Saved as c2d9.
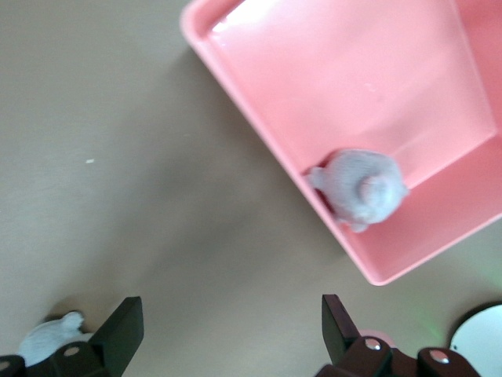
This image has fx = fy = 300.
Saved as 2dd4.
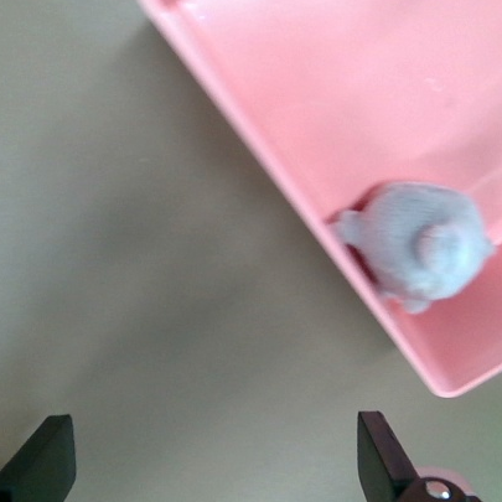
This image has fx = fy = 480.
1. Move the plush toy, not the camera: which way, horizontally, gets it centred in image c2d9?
Left
